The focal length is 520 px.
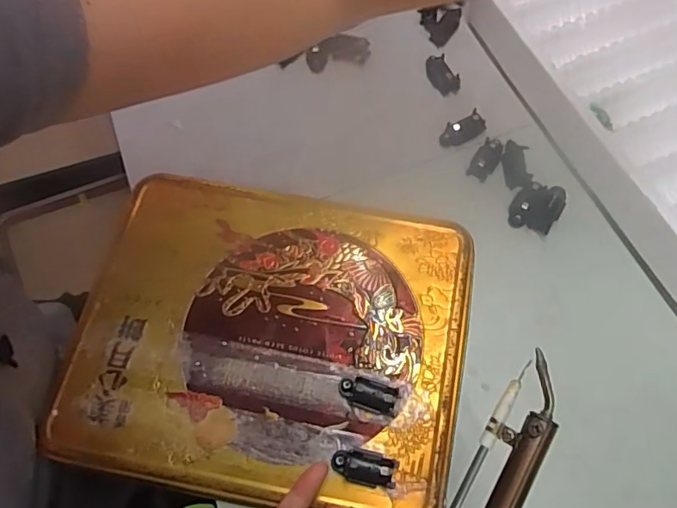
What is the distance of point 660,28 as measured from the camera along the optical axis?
15.47 inches

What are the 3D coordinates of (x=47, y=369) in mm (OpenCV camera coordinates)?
(-174, 70, 323)

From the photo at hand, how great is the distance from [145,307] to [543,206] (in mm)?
273

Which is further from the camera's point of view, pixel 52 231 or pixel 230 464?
pixel 52 231

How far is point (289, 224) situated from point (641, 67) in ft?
0.925

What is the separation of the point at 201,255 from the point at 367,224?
0.369 feet

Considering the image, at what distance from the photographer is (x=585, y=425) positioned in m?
0.306

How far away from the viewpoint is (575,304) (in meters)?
0.337

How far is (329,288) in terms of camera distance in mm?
339

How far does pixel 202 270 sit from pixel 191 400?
8.3 cm

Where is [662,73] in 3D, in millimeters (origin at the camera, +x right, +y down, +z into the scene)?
(238, -132, 376)

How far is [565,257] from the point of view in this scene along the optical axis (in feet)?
1.151

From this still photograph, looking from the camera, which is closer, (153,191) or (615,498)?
(615,498)

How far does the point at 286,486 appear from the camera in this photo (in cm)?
29.1

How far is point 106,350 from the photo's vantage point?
0.328m

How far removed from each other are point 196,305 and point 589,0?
37.7 cm

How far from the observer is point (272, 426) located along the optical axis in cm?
30.5

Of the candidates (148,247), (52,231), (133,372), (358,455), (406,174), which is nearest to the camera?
(358,455)

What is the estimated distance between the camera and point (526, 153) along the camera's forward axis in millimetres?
375

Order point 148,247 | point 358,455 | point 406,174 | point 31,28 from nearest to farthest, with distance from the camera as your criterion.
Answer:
point 31,28 < point 358,455 < point 148,247 < point 406,174

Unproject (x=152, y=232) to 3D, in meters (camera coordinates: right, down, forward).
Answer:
(-0.126, -0.015, 0.365)

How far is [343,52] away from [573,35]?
0.178m

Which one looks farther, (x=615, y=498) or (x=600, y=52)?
(x=600, y=52)
